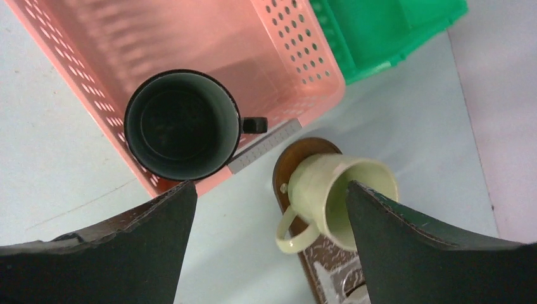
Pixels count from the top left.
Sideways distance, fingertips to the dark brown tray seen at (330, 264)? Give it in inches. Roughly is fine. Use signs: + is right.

3

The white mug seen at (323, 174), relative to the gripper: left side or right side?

right

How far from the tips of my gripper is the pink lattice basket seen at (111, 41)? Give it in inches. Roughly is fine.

9

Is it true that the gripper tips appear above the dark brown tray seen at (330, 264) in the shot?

yes

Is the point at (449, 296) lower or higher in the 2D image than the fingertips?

lower

